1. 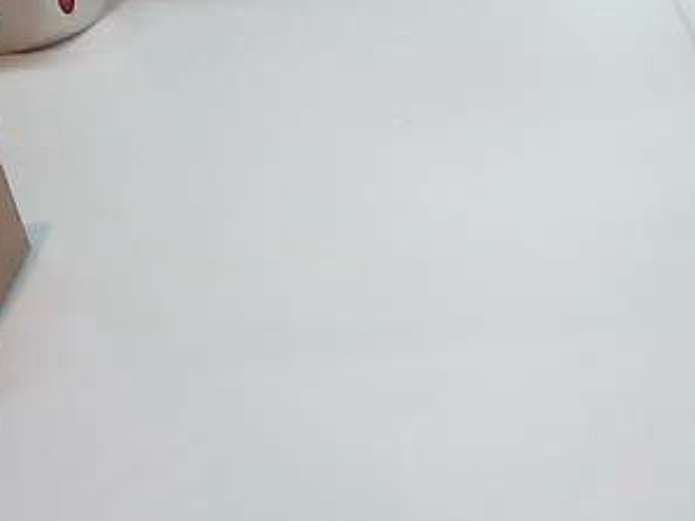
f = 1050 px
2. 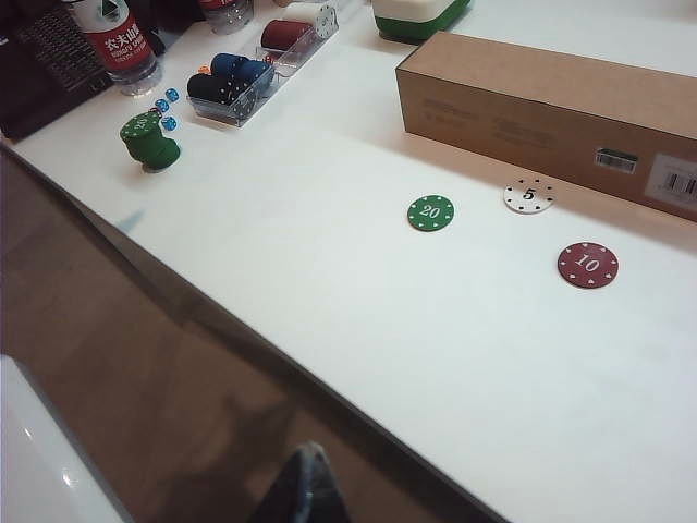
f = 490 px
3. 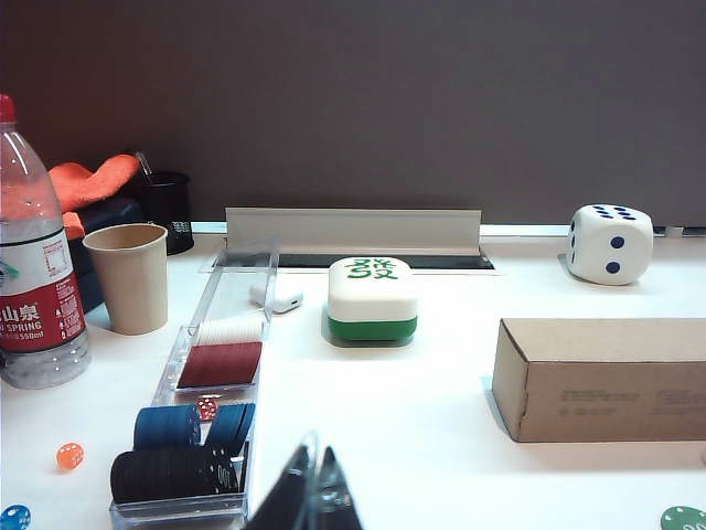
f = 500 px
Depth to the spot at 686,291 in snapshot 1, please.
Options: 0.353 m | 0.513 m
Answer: 0.353 m
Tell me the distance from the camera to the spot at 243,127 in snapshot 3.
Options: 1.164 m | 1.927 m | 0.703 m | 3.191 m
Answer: 0.703 m
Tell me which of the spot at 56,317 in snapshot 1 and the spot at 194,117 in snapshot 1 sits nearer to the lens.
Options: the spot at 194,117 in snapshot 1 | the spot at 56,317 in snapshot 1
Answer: the spot at 56,317 in snapshot 1
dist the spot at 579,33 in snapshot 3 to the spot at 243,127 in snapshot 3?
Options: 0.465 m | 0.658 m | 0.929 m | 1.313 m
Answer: 0.465 m
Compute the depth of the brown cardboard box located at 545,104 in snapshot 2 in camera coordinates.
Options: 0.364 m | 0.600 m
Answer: 0.364 m
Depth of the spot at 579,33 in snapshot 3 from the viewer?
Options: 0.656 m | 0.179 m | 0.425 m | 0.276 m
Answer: 0.656 m
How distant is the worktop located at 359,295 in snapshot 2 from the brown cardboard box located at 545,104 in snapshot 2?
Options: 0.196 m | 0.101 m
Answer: 0.196 m
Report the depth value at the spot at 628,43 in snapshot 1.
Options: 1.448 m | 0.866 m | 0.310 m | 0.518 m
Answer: 0.518 m
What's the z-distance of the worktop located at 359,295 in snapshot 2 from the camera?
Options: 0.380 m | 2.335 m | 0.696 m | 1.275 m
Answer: 0.380 m
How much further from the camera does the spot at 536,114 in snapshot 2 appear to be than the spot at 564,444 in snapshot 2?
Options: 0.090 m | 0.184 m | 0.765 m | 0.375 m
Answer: 0.090 m
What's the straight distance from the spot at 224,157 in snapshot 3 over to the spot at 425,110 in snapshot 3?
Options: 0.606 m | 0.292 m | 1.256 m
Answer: 0.292 m
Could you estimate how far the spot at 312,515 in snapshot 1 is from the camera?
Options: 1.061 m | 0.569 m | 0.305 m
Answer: 0.305 m
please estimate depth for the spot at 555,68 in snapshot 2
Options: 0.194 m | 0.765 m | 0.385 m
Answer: 0.385 m
